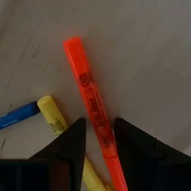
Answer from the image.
Prompt: From this vantage point, how far off is the yellow crayon at [55, 118] in cm? A rough figure will do.
Response: The yellow crayon at [55, 118] sits about 9 cm away.

Prompt: So how far away from us is the orange crayon at [93, 111] in this picture in cm? A rough figure will do.
Response: It's 9 cm away.

Prompt: From the camera, how far is the point at [51, 41] in cm? A rough figure will do.
Response: Its depth is about 8 cm.

Prompt: What's the depth of the point at [29, 26] in this frame in cm? A rough figure will do.
Response: It's 8 cm away.

Prompt: Ranking the point at [157, 45] and the point at [21, 131] by distance from the camera, which comes out farther?
Response: I'd go with the point at [21, 131].

Prompt: I need to know if the point at [12, 8] is closer than 3.2 cm to the camera.
Response: no

Prompt: What is the depth value of the point at [69, 75] in cm? A rough figure will do.
Response: Approximately 9 cm.

Prompt: Find the distance between the point at [29, 98] and the camera. I need it in cm. A rough figure will do.
Response: Looks like 10 cm.

